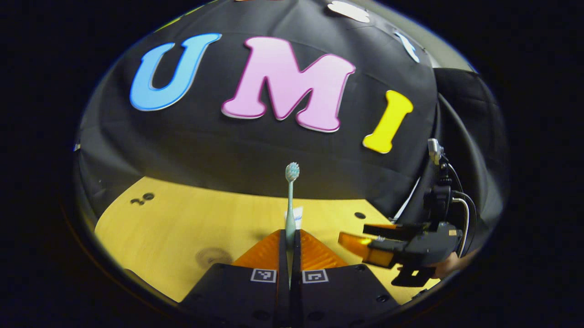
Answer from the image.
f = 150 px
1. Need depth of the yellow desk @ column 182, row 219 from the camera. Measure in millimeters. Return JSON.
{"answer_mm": 312}
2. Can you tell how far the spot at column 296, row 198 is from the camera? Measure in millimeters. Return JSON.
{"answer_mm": 574}
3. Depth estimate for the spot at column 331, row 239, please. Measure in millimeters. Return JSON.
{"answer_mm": 361}
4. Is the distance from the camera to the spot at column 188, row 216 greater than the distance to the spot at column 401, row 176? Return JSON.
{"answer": false}
